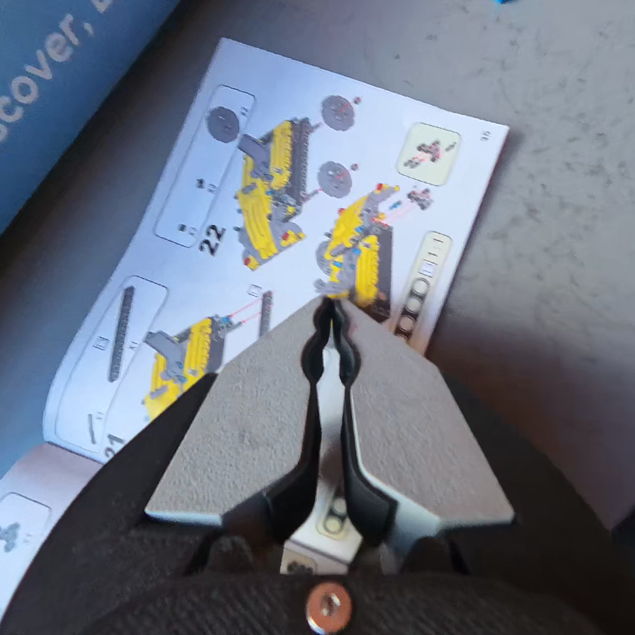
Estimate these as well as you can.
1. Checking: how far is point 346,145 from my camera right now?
16.5 cm
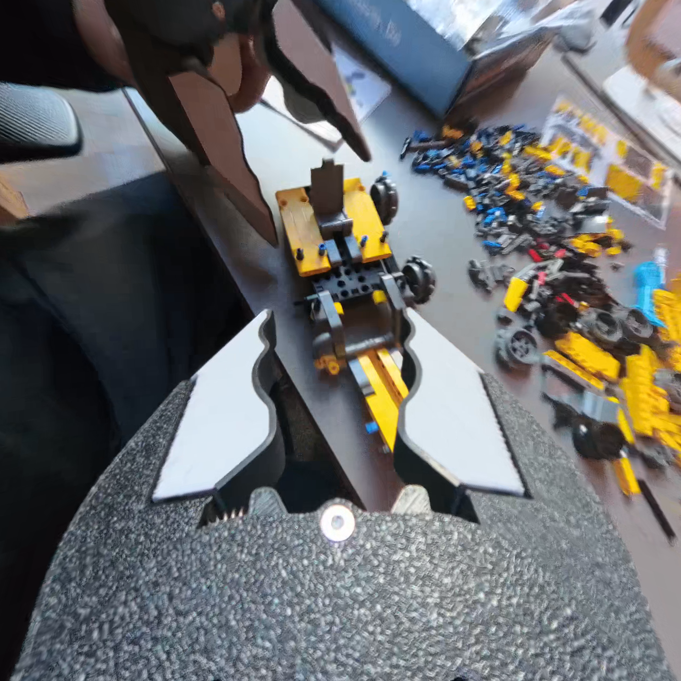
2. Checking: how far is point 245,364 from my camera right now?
9.7 cm
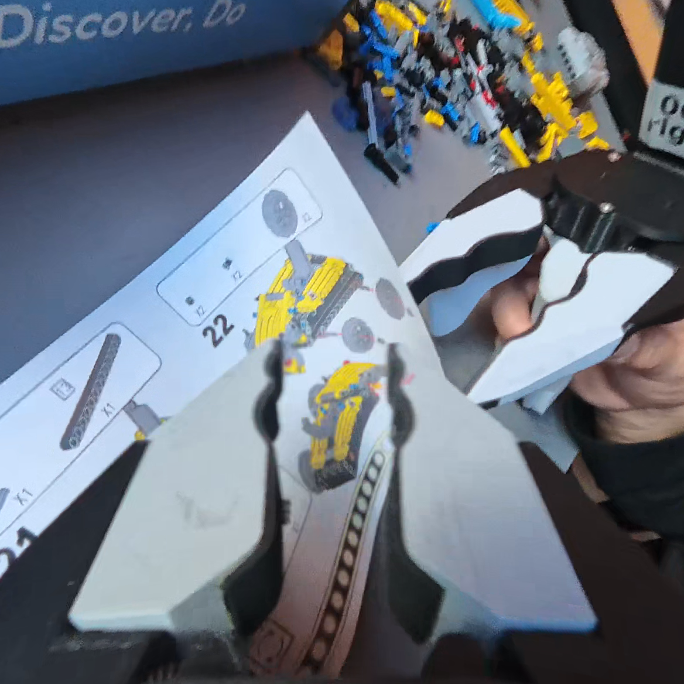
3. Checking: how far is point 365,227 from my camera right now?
18.5 cm
